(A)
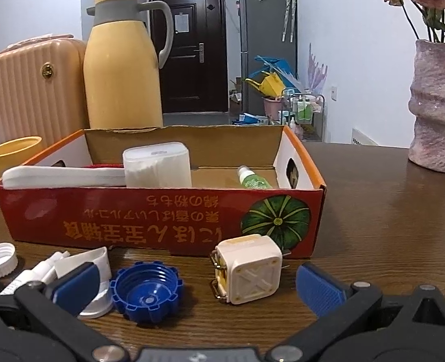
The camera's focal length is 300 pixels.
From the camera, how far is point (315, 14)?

Point (315, 14) appears at a camera distance of 1967 mm.

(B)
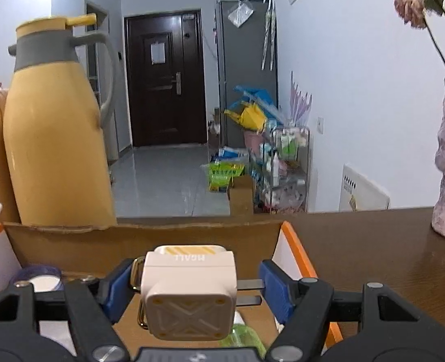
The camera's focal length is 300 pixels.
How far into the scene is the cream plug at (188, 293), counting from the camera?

The distance between the lens and the cream plug at (188, 293) is 110 mm.

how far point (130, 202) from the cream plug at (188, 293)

Measured point to point, point (130, 202) and the cream plug at (188, 293) are 2695 mm apart.

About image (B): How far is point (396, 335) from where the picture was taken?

The photo places point (396, 335) at a depth of 56 mm.

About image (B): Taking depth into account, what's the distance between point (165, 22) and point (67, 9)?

The real-world distance between point (165, 22) and point (67, 9) is approximately 1973 mm.

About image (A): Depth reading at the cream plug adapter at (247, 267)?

Measured from the camera, the cream plug adapter at (247, 267) is 203 mm away.

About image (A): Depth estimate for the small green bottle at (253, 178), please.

The small green bottle at (253, 178) has a depth from the camera of 356 mm.

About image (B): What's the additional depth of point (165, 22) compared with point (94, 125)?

From the viewpoint, point (165, 22) is farther than point (94, 125) by approximately 3735 mm.

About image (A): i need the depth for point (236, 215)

From the lens, point (236, 215) is about 247 mm away.

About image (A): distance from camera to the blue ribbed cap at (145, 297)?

Measured from the camera, the blue ribbed cap at (145, 297) is 208 mm away.

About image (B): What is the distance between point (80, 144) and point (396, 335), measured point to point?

From point (80, 144) to point (396, 335) it is 360 mm.

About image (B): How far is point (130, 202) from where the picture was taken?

From the lens, point (130, 202) is about 2672 mm away.

